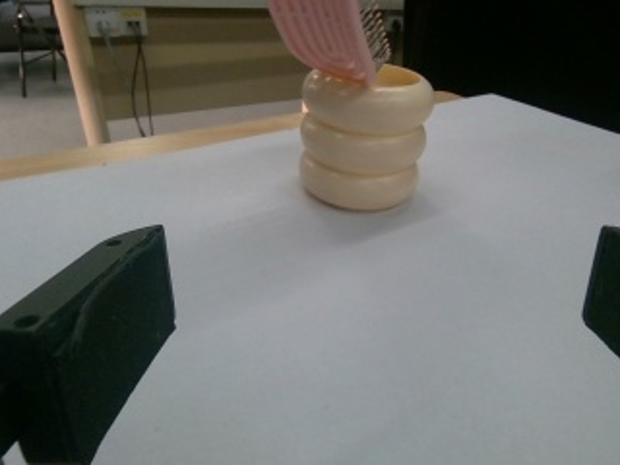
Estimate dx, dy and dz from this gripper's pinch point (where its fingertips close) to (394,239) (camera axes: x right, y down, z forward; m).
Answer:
(0.048, 0.003, 0.206)

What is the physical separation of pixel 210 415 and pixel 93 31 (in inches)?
58.85

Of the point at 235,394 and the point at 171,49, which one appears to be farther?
the point at 171,49

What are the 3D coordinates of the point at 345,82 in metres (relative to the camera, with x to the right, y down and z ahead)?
(0.026, -0.108, 0.300)

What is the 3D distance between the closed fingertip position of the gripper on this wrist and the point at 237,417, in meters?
0.125

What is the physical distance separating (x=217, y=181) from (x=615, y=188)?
0.389 metres

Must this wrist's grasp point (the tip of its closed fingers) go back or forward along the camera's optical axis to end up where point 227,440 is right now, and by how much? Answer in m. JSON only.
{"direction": "forward", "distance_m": 0.072}

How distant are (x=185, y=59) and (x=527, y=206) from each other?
1454 mm

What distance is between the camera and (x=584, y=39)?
3.672ft

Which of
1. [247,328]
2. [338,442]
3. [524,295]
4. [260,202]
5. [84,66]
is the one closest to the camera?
[338,442]

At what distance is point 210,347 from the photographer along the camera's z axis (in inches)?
8.86

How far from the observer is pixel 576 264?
0.298 metres

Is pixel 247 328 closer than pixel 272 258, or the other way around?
pixel 247 328

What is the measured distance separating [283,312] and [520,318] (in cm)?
14.4

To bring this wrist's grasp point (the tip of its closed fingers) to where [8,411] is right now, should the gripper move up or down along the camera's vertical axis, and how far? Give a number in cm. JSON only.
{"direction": "down", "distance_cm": 2.3}

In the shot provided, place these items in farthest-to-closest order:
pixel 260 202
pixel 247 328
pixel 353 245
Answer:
pixel 260 202
pixel 353 245
pixel 247 328

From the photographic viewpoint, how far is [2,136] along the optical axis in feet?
7.345

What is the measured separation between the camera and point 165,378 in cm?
20.8

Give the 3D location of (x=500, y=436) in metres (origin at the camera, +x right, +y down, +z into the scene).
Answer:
(0.087, 0.094, 0.186)

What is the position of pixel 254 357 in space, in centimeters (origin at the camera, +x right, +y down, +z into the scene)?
(-2.8, 6.5, 22.1)

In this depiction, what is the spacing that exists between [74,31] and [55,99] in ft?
5.113

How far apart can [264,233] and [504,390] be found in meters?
0.190

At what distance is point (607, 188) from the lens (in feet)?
1.322

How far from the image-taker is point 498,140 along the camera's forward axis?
0.502m

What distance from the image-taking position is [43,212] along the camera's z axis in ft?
1.073

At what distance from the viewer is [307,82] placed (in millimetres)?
320

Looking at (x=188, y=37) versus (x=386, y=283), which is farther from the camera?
(x=188, y=37)
